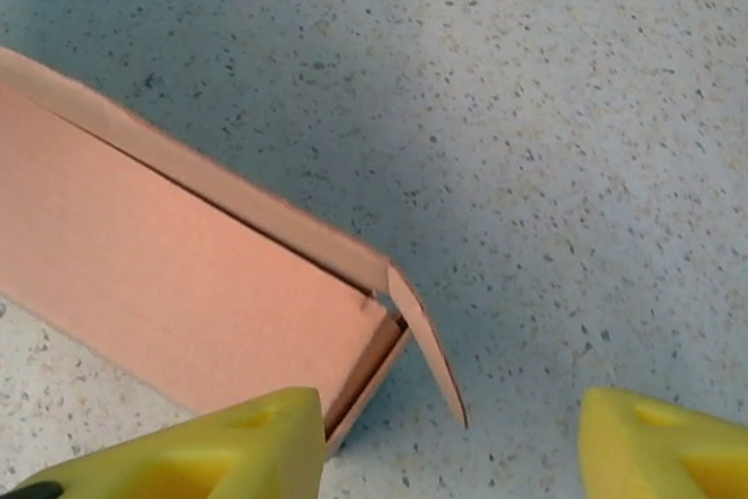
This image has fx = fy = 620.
### In this image, is the paper box at (x=141, y=262) less than 17 cm from the tips of the fingers?
yes

